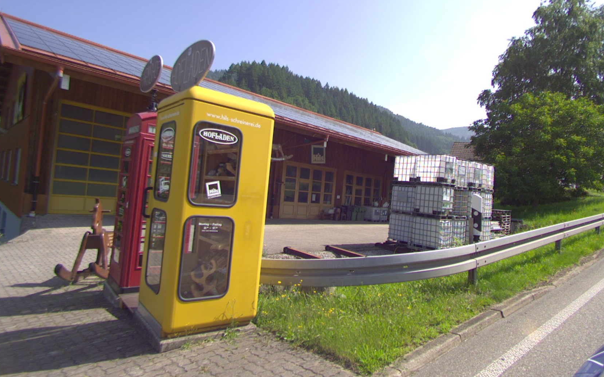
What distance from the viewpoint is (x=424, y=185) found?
45.1ft

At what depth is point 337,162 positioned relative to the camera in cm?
2614

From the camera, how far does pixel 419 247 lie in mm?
13535

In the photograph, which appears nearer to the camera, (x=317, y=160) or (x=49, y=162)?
(x=49, y=162)

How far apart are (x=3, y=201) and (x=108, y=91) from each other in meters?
8.71

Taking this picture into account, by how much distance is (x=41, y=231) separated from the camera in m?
12.0

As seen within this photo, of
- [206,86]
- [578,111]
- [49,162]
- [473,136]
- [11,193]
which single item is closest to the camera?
[206,86]

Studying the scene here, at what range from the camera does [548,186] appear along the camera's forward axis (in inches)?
918

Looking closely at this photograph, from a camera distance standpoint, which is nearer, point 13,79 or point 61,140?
point 61,140

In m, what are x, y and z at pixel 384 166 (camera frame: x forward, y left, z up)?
(30.32, -7.03, 1.78)

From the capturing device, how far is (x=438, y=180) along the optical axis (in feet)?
43.2

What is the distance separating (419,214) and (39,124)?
15.0 metres

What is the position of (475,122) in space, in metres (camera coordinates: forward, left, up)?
(31.11, -15.23, 5.56)

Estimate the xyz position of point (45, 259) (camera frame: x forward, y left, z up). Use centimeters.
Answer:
(866, 603, -160)

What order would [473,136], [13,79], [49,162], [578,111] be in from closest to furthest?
[49,162], [13,79], [578,111], [473,136]

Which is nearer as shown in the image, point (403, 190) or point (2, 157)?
point (403, 190)

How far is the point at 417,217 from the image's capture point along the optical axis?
1382 centimetres

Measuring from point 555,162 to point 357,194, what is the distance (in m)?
15.4

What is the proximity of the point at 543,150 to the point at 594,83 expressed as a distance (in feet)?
38.5

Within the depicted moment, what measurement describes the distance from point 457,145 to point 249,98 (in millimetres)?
48247

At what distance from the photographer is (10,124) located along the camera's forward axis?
19.2 metres

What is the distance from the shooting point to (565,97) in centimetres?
2783

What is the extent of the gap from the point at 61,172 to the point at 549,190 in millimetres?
27555
